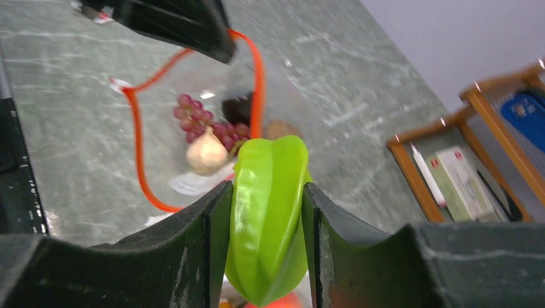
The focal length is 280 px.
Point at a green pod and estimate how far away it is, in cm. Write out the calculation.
Position in the image: (265, 267)
Endpoints: (230, 219), (300, 221)
Size in pixels = sqrt((300 - 230)**2 + (221 - 219)**2) = 70 px
Real size ~ 3.3 cm
Distance from the camera = focal length * real size / size in pixels = 280 * 3.3 / 70 = 13.2 cm
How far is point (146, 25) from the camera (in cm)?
19.0
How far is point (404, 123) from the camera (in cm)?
53.5
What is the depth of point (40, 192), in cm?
36.0
